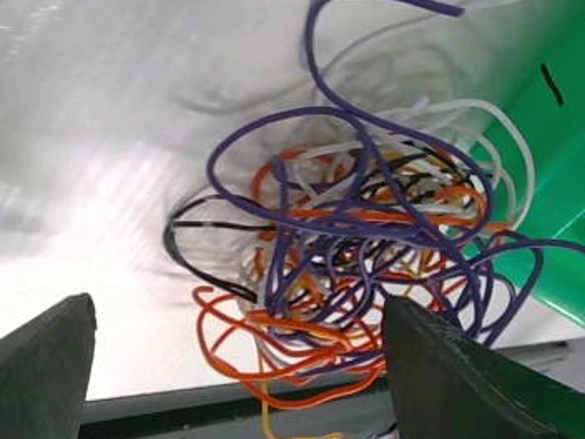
In this photo, does the surface at [243, 95] lie less than 0.22m from the point the shot was taken from?
Answer:
yes
Which of the surface at [168, 386] and the surface at [283, 110] is at the front, depth-wise?
Answer:
the surface at [283, 110]
What is the depth value of the surface at [142, 384] in metres?
Answer:
0.253m
Is the surface at [181, 132] more than 0.077m from where the picture was taken?
Answer:
yes
Camera distance of the surface at [37, 223] in metres?
Answer:
0.148m
